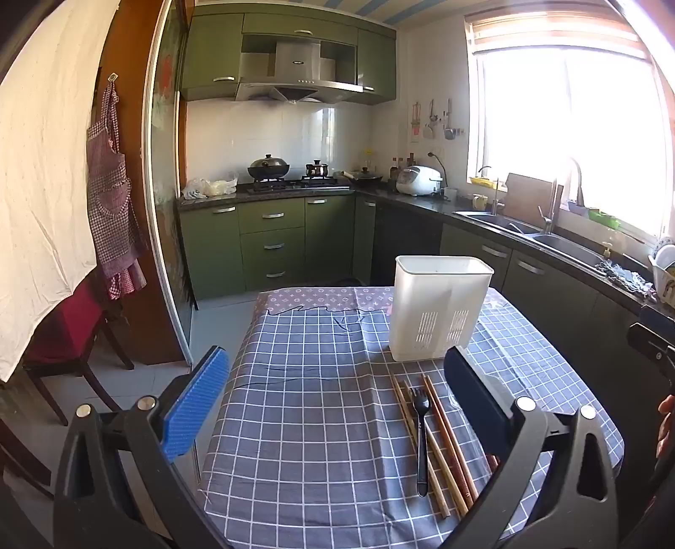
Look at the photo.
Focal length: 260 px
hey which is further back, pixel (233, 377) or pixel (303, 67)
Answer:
Pixel (303, 67).
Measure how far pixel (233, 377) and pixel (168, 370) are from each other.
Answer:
120.2 cm.
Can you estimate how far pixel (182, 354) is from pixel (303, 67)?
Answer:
217.0 cm.
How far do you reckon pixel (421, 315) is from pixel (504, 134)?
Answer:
167.4 cm.
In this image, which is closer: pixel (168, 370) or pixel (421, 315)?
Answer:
Pixel (421, 315).
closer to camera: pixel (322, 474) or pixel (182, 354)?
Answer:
Pixel (322, 474).
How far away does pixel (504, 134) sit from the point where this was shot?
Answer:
125.7 cm.
